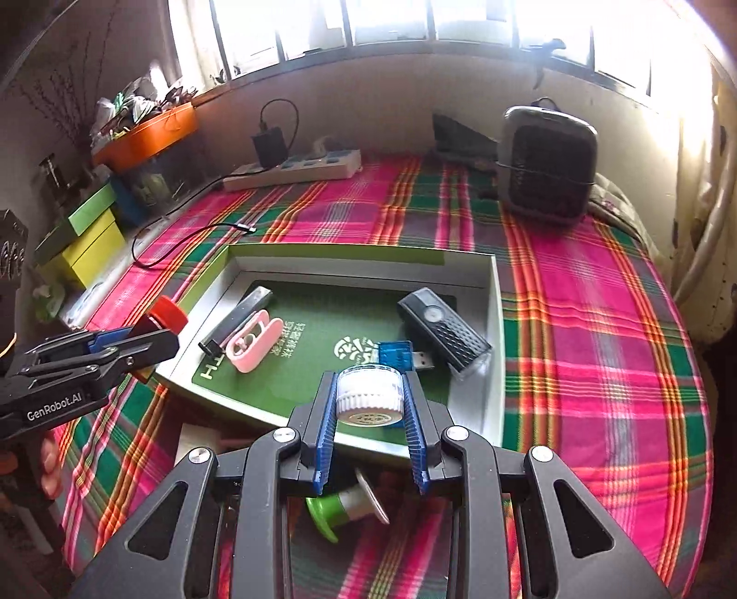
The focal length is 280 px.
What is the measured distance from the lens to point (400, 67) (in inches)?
13.20

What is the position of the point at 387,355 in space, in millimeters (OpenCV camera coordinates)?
(13, 28, 172)

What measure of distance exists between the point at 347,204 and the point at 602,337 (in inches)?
12.02

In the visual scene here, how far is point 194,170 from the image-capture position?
0.525 meters

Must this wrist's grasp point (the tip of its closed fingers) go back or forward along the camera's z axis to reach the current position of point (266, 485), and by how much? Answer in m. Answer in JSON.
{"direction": "back", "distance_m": 0.072}

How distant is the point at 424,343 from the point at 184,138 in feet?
2.145

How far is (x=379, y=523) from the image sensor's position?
12.1 cm

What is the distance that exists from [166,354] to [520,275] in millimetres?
279

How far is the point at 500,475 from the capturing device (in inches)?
2.50

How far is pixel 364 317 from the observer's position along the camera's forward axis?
21.3 centimetres

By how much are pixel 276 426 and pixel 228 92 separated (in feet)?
2.116

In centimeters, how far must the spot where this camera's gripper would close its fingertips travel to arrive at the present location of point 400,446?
4.8

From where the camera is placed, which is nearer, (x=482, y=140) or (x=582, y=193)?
(x=582, y=193)

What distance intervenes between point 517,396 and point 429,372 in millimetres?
61

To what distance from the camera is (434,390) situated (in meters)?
0.168

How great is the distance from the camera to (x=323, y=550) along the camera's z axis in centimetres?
11.2

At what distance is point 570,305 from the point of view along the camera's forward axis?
7.69 inches

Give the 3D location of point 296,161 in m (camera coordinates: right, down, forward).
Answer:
(-0.120, -0.252, 0.428)

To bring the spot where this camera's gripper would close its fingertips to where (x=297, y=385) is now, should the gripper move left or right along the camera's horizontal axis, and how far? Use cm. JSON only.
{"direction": "left", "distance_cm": 4.7}

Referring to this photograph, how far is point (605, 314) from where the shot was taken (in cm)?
18.4

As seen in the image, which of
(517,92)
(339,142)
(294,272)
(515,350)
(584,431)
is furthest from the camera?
(339,142)

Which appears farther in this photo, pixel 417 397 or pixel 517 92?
pixel 517 92

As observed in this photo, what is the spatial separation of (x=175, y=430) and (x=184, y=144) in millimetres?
610

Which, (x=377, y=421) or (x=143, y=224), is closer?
(x=377, y=421)

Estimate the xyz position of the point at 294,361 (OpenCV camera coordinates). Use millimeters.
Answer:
(-51, 36, 195)

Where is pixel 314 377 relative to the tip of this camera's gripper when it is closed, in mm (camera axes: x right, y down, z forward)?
(-36, 9, 55)

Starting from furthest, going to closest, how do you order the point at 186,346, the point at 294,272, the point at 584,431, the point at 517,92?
the point at 517,92
the point at 294,272
the point at 186,346
the point at 584,431
